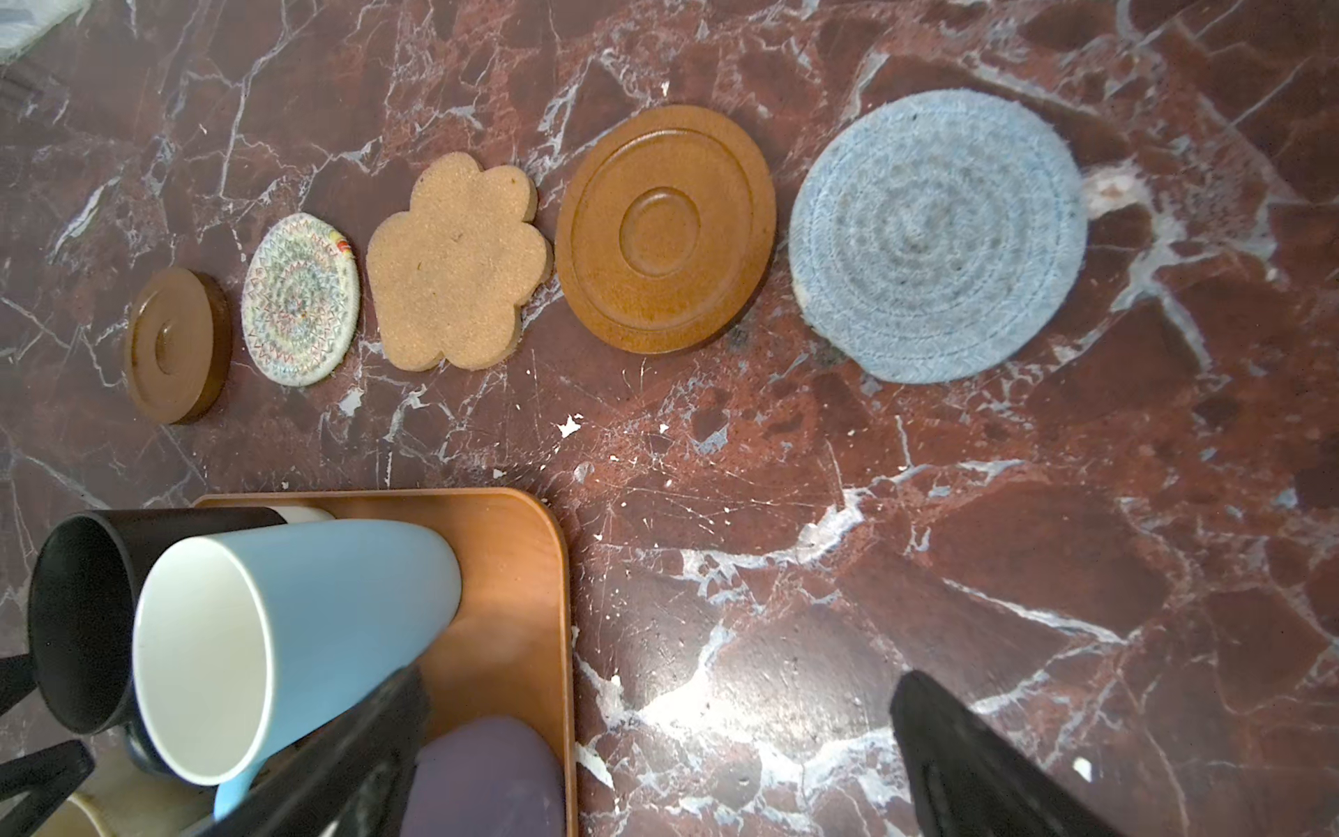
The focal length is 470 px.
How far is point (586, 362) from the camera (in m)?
0.245
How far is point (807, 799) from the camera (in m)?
0.201
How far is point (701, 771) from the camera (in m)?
0.217
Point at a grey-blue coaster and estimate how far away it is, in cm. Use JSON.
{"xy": [939, 236], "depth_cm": 18.8}
